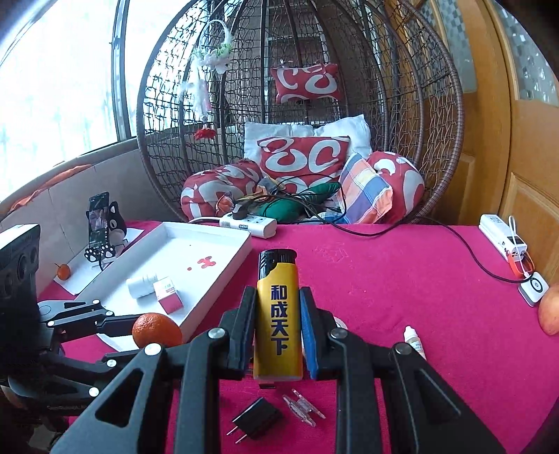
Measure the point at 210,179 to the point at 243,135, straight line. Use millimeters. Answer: approximately 451 millimeters
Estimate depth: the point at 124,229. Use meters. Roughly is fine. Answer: approximately 0.48 meters
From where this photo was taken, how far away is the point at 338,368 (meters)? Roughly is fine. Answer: approximately 0.06 meters
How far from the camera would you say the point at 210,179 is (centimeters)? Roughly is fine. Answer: approximately 61 centimeters
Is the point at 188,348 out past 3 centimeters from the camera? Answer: yes
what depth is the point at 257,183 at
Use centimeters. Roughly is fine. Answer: approximately 78 centimeters
